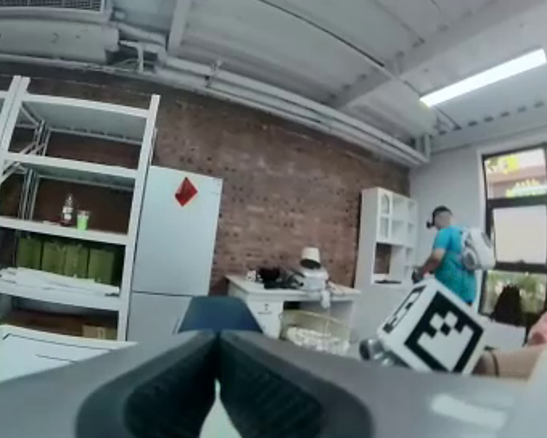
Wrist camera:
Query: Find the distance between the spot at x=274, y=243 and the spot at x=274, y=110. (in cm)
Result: 139.3 cm
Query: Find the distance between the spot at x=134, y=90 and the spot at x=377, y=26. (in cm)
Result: 222.2 cm
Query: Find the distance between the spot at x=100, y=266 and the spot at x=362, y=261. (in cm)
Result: 278.6 cm
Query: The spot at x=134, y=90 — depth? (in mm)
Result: 1858 mm
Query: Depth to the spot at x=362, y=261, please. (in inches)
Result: 117.9 in
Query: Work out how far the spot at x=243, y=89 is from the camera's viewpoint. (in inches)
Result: 83.0 in
